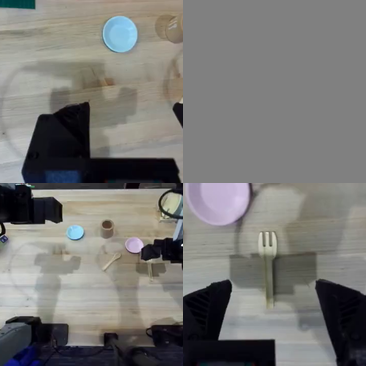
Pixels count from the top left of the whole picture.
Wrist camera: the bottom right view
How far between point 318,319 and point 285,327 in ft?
0.17

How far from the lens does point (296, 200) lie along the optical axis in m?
0.23

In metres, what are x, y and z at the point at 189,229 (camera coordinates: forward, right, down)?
(0.250, -0.115, -0.062)

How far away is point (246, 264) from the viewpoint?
26.2 cm

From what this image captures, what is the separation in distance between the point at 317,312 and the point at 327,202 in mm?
155

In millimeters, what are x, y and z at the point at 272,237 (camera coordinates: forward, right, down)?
(245, -3, -49)

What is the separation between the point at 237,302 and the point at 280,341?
0.10m

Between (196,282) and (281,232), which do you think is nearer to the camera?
(281,232)

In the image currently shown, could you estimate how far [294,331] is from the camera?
29.3 centimetres

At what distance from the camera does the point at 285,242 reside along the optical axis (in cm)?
24.7

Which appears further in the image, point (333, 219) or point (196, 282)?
point (196, 282)

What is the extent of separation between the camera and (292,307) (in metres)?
0.28

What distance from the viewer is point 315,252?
0.25 meters

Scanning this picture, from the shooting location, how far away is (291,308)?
280 millimetres

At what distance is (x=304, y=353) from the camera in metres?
0.31

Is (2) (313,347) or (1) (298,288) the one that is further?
(2) (313,347)

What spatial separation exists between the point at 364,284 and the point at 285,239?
0.415ft

